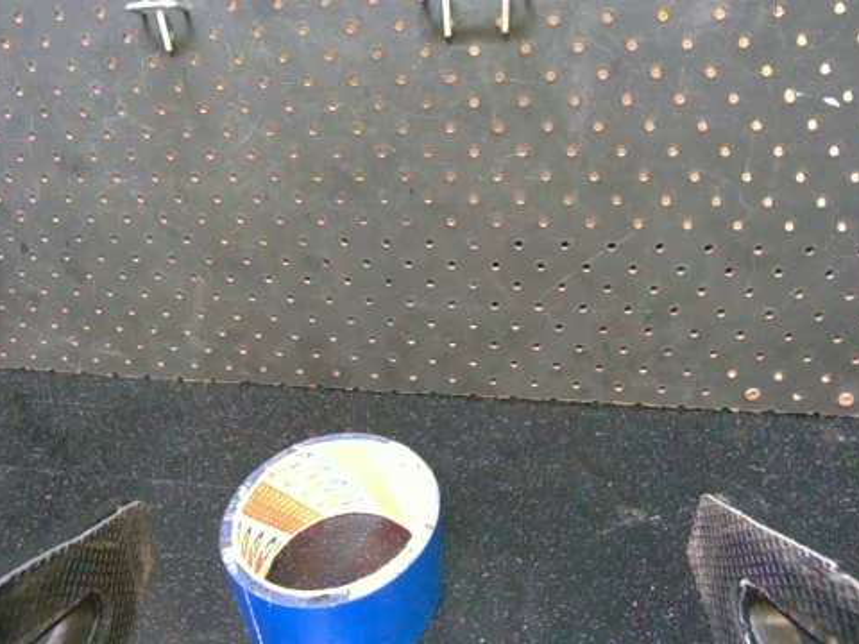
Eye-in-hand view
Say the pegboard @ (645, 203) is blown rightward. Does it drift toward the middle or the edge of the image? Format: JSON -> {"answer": "the edge"}
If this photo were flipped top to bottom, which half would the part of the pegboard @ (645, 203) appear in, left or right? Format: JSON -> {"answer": "right"}
